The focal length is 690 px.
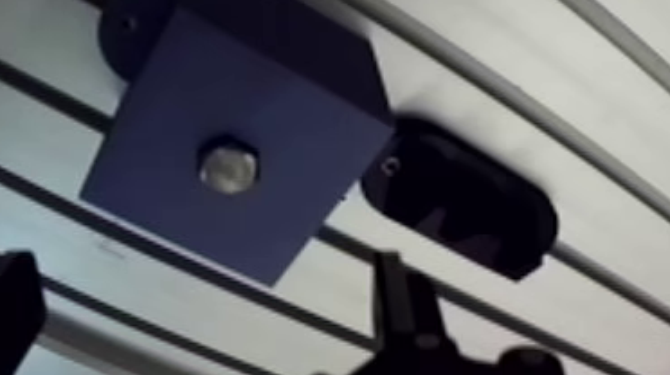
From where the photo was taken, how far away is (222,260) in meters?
0.233

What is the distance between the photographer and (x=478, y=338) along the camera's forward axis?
0.363m

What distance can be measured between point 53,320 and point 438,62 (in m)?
0.236

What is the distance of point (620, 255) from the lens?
337mm

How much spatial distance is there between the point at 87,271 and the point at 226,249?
0.413 ft

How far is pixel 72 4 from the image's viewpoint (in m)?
0.250

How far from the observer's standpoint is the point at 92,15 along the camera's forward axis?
0.253m

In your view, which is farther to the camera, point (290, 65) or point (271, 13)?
point (271, 13)

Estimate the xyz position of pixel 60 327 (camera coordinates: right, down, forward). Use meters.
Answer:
(-0.146, 0.075, 0.343)

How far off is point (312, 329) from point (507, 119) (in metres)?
0.146

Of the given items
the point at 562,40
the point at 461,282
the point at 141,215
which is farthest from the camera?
the point at 461,282

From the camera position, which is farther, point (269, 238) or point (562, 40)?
point (562, 40)

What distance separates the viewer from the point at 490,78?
288 mm

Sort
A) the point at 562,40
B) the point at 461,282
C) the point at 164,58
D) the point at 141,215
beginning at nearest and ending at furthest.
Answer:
1. the point at 164,58
2. the point at 141,215
3. the point at 562,40
4. the point at 461,282

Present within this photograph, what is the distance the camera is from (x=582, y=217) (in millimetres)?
321

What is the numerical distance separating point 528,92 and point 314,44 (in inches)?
4.16

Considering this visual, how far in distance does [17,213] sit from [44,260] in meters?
0.030

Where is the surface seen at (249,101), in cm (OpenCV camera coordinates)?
(-2.5, -2.5, 20.1)

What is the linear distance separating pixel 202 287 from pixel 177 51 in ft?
0.547

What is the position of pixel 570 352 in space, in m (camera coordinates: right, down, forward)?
(0.139, 0.097, 0.383)

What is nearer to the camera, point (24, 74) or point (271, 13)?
point (271, 13)

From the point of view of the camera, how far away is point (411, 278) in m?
0.154

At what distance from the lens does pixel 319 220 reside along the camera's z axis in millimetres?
226
